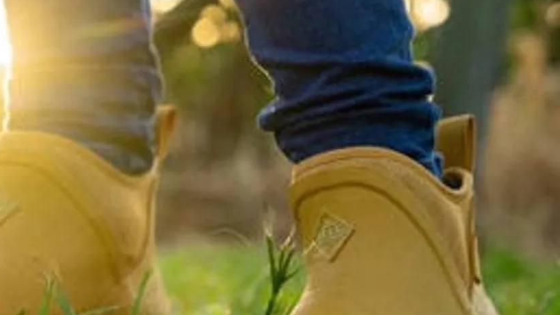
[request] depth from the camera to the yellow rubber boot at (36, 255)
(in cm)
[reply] approx. 164.2 cm
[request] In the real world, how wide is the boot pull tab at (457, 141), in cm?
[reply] approx. 2.8 cm
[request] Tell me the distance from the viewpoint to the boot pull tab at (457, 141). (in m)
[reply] approx. 1.569 m
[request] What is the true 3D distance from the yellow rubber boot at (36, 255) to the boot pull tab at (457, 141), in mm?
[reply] approx. 322 mm
